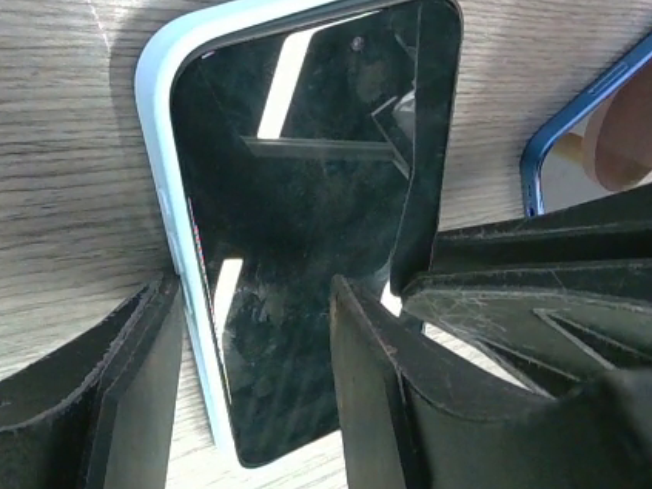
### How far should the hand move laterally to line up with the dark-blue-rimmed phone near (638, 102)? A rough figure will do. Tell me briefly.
6 inches right or so.

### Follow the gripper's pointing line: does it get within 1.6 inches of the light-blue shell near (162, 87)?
No.

